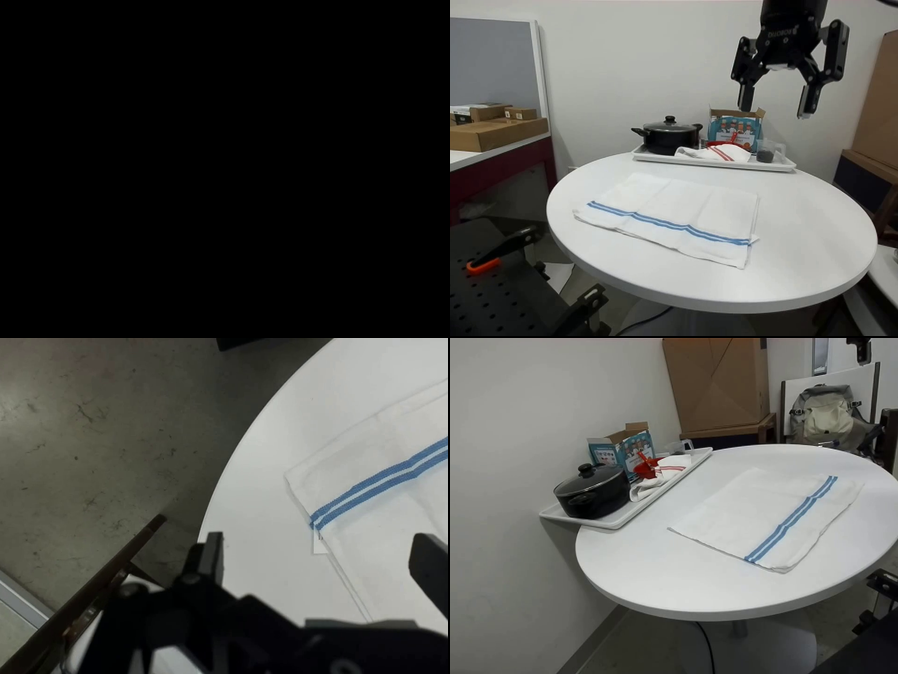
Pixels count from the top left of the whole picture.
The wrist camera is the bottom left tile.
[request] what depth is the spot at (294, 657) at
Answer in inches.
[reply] That's 2.9 in.
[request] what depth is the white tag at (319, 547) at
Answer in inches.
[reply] That's 17.5 in.
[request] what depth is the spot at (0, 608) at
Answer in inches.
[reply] That's 58.3 in.
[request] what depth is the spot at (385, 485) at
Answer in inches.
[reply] That's 16.2 in.
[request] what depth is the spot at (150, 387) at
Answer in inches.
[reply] That's 47.0 in.
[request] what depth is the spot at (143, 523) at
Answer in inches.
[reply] That's 52.5 in.
